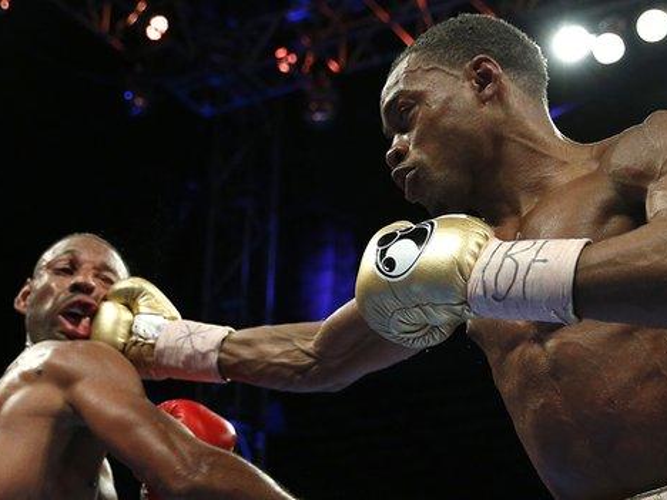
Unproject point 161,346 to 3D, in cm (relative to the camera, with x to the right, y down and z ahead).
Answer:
(-44, 25, 276)

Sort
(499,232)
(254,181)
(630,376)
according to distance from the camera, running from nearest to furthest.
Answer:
(630,376) < (499,232) < (254,181)

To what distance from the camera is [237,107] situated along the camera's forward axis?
6925 millimetres

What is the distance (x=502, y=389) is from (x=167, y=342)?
1.05 metres

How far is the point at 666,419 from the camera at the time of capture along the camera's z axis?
1.72 meters

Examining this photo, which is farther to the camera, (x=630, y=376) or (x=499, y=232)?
(x=499, y=232)

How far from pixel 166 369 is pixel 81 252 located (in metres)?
0.81

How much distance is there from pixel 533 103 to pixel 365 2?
13.0ft

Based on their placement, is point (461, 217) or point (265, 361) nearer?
point (461, 217)

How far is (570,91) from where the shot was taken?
6198 mm

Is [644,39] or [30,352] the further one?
[644,39]

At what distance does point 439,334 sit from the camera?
6.50ft

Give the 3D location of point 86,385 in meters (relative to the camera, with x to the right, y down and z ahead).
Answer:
(-0.60, 0.33, 2.60)

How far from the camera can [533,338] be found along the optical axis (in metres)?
1.94

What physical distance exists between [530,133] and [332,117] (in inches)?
166

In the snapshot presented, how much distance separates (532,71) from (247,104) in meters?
4.68

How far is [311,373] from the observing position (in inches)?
105

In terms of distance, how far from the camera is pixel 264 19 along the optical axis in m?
6.38

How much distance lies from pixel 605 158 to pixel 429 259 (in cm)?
45

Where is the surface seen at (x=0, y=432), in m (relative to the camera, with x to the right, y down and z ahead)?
(-0.82, 0.45, 2.65)

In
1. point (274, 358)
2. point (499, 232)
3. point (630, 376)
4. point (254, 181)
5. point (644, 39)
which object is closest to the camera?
point (630, 376)

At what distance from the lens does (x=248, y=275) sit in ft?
21.9

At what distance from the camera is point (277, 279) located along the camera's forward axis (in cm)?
797
